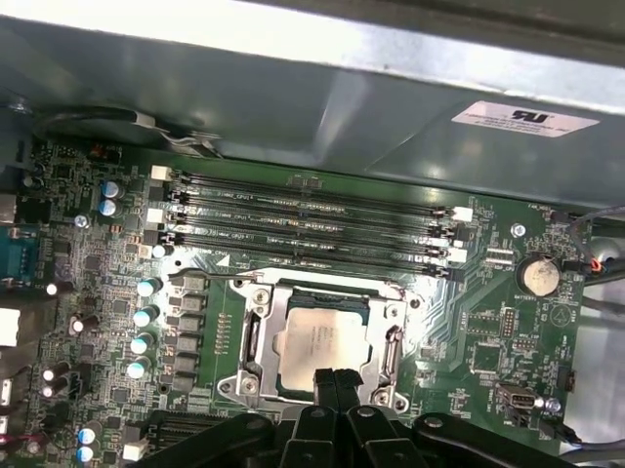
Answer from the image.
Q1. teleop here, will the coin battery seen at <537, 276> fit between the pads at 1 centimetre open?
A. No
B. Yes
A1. A.

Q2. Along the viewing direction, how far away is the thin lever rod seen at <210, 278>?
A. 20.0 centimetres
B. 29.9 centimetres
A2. A.

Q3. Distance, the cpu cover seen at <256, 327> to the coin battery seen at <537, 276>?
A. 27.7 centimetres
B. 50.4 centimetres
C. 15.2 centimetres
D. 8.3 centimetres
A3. C.

